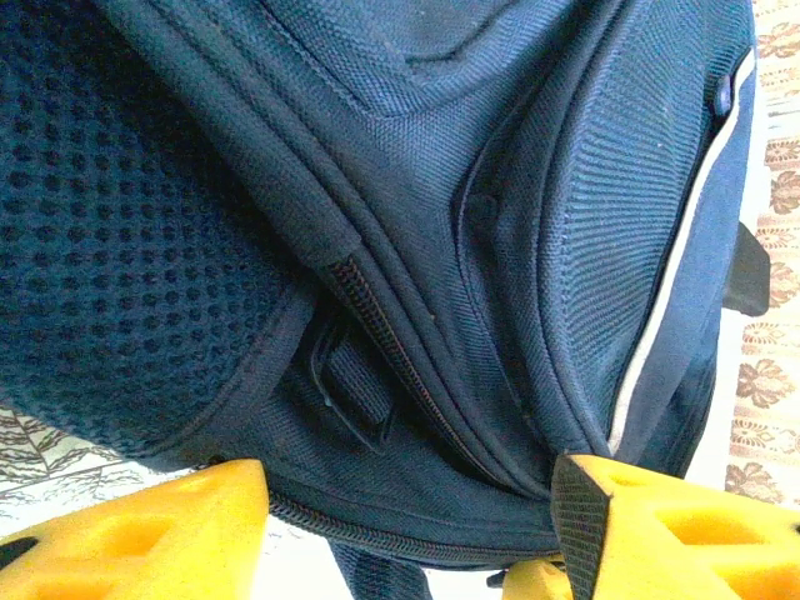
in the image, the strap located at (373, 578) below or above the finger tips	Below.
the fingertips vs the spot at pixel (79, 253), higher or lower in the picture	Lower.
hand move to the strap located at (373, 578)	0.5 inches left / 2.9 inches down / 1.2 inches forward.
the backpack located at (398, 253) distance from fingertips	1.7 inches.
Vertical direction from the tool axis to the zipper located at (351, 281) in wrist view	Up.
